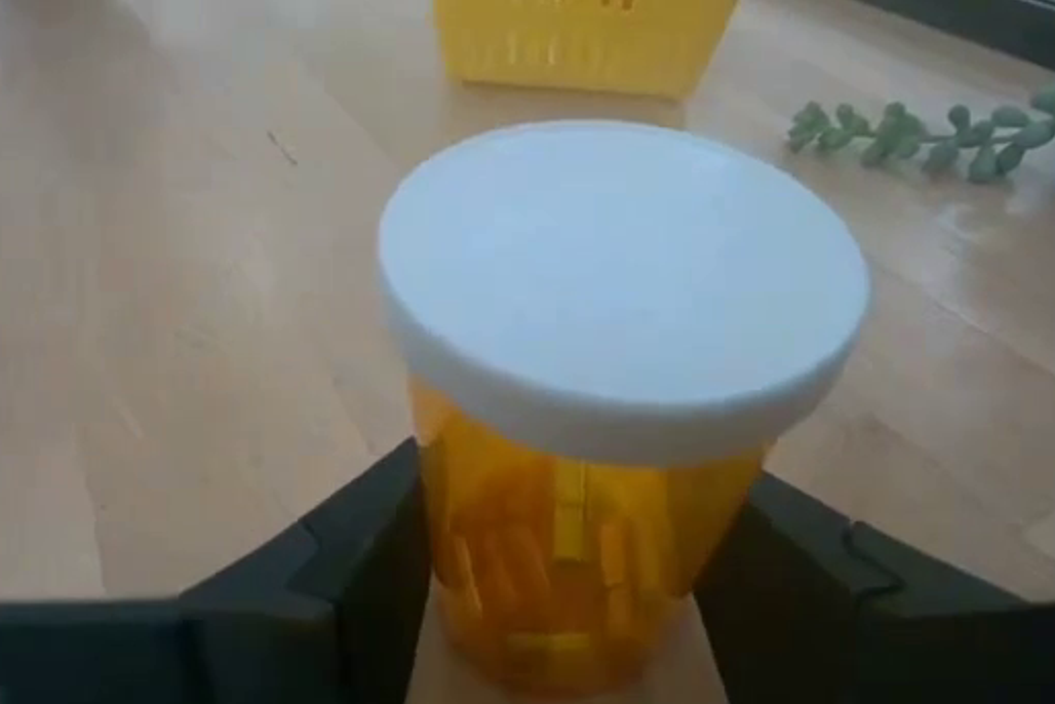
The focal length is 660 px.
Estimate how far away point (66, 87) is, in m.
0.240
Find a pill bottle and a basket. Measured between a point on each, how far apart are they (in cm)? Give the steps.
Pill bottle: at (624, 276), depth ~ 5.4 cm
Basket: at (598, 44), depth ~ 21.3 cm
Gap in the image plane ~ 10.0 cm
Depth gap = 21.3 - 5.4 = 15.9 cm
Total distance = sqrt(gap in the image plane**2 + depth gap**2) = sqrt(10.0**2 + 15.9**2) = 18.8 cm
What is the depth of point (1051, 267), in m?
0.183
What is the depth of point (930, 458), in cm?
13.1
